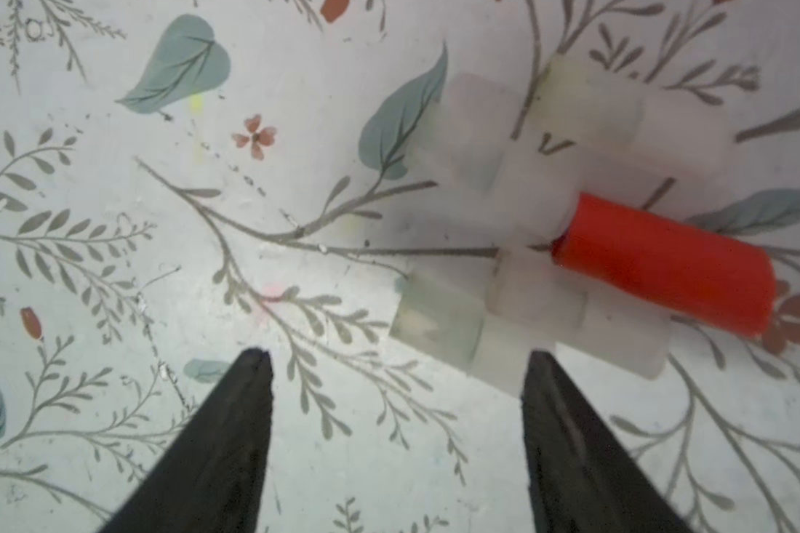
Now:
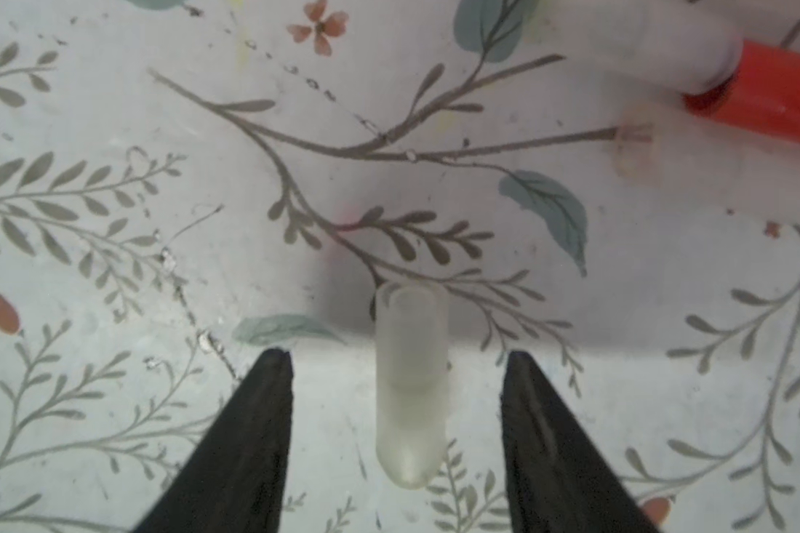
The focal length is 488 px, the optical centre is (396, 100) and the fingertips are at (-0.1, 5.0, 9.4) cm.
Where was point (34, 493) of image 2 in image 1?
[43, 463]
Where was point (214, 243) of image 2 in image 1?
[173, 295]
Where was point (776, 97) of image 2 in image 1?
[609, 252]
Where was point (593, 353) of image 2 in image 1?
[477, 447]
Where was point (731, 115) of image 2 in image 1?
[573, 261]
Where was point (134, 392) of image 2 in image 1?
[113, 400]
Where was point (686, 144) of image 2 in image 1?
[533, 281]
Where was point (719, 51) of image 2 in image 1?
[562, 202]
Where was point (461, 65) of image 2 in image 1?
[364, 178]
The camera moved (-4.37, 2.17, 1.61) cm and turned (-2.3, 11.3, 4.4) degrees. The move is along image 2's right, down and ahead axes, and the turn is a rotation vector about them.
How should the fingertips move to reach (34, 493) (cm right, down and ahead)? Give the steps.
In image 1: (43, 463)
Lens distortion: small
Without the rotation = (43, 463) rotated by (2.3, -11.3, -4.4) degrees = (-79, 528)
Shift in x = -79 - 34 = -113 px
Pixels from centre = -79 - 396 = -475 px
Depth = (focal length * move right - pixels from centre * move ahead) / shift = (488 * (-4.37) - (-475) * 1.61) / (-113) = (-2132.56 - (-764.75)) / (-113) = -1367.81 / (-113) = 12.1 cm
Right of the camera ~ -9.0 cm
Down from the camera ~ 9.2 cm
Offset = (right, down, depth) - fingertips = (-9.0, 9.2, 12.1) - (-0.1, 5.0, 9.4) = (-8.9, 4.2, 2.7) cm
Between the fingers? no
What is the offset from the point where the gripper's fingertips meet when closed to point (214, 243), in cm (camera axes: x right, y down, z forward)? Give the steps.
In image 1: (173, 295)
Lens distortion: small
Without the rotation = (173, 295) rotated by (2.3, -11.3, -4.4) degrees = (66, 316)
Shift in x = 66 - 214 = -148 px
Pixels from centre = 66 - 396 = -330 px
Depth = (focal length * move right - pixels from centre * move ahead) / shift = (488 * (-4.37) - (-330) * 1.61) / (-148) = (-2132.56 - (-531.3)) / (-148) = -1601.26 / (-148) = 10.8 cm
Right of the camera ~ -4.1 cm
Down from the camera ~ 3.0 cm
Offset = (right, down, depth) - fingertips = (-4.1, 3.0, 10.8) - (-0.1, 5.0, 9.4) = (-4.0, -2.0, 1.4) cm
Between the fingers? no
